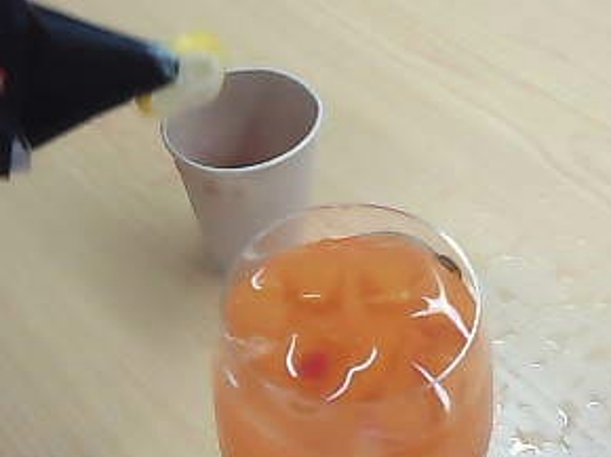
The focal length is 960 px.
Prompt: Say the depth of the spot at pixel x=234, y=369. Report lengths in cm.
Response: about 24cm

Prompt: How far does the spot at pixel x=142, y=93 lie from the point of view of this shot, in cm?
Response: about 38cm

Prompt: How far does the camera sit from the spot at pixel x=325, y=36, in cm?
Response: about 64cm

